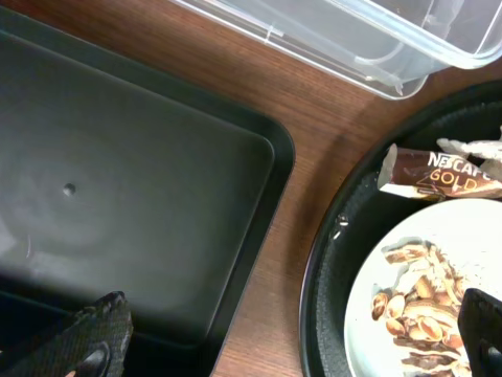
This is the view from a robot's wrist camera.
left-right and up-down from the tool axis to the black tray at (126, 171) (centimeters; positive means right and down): (-12, 2)
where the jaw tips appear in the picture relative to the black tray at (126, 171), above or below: below
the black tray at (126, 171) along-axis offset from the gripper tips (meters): 0.15
